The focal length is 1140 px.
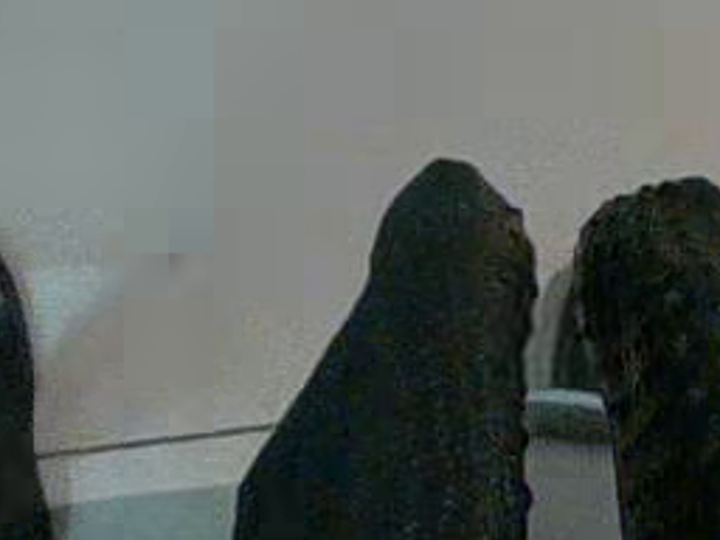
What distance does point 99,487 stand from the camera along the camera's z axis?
663 mm

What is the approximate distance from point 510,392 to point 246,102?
58.7 cm

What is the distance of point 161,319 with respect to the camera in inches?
26.06

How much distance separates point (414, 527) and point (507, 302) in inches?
0.91

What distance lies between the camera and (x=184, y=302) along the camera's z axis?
65.8 centimetres

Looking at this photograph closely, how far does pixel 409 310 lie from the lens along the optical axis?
76 mm

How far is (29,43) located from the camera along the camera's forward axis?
66.2 centimetres

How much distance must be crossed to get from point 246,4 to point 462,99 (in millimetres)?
136

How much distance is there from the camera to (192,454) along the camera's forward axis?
654mm

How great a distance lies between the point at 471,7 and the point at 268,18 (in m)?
0.116

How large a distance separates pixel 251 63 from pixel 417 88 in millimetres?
96

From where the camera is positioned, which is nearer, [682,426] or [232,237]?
[682,426]

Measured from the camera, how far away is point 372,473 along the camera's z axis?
6.4cm

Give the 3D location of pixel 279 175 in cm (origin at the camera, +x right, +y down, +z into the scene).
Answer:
(-4.4, -5.5, 64.4)

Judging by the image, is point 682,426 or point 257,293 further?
point 257,293

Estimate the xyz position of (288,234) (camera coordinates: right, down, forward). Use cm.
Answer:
(-3.9, -2.2, 64.5)

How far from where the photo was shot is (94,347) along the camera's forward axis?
26.44 inches

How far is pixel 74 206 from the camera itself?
0.664m

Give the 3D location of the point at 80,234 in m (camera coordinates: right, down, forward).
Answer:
(-0.158, -0.022, 0.665)
